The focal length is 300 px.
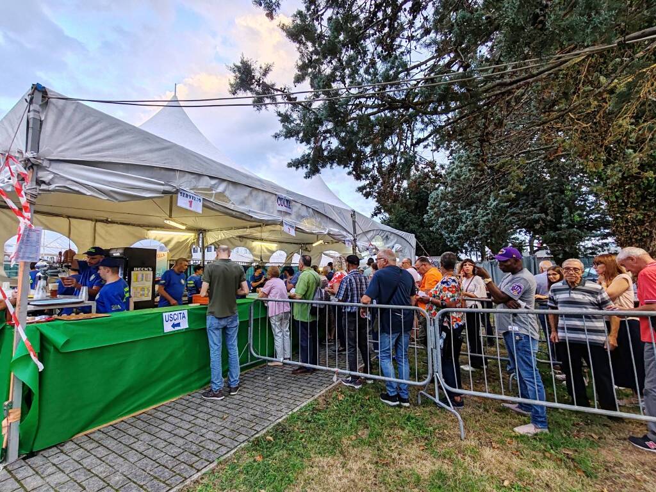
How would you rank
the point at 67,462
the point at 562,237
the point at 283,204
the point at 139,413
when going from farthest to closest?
the point at 562,237 → the point at 283,204 → the point at 139,413 → the point at 67,462

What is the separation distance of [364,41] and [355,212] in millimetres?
3771

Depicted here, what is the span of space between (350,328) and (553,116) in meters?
6.15

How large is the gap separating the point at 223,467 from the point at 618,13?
6.02 m

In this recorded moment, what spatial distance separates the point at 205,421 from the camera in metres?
3.57

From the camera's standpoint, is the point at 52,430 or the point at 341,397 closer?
the point at 52,430

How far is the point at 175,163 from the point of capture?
13.3ft

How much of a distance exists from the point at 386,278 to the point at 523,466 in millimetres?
2347

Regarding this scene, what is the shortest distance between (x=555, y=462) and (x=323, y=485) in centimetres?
225

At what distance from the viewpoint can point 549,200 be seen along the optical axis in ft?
54.1

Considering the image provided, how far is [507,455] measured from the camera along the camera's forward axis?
3.00 m

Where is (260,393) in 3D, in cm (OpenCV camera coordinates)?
(-98, 214, 439)

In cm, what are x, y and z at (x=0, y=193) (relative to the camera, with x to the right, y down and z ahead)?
(-311, -50, 288)

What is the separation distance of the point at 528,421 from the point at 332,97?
539 centimetres

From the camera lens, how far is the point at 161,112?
22.0 feet

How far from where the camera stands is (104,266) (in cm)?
407

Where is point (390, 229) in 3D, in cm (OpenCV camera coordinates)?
(204, -53, 989)

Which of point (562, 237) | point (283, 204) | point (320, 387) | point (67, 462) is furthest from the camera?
point (562, 237)

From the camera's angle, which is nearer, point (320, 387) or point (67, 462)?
point (67, 462)

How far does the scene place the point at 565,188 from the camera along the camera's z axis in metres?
15.5

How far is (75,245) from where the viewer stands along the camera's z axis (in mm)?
7152

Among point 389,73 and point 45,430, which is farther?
point 389,73

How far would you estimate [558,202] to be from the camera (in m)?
16.3
